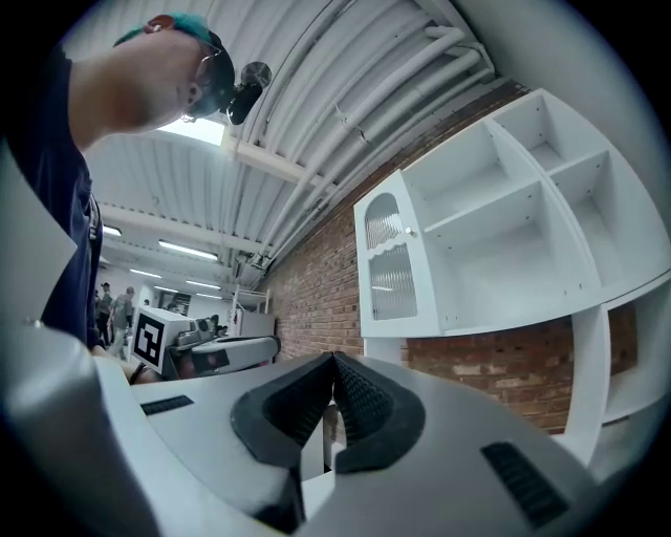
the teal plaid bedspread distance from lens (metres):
no teal plaid bedspread in view
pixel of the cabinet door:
(x=386, y=263)
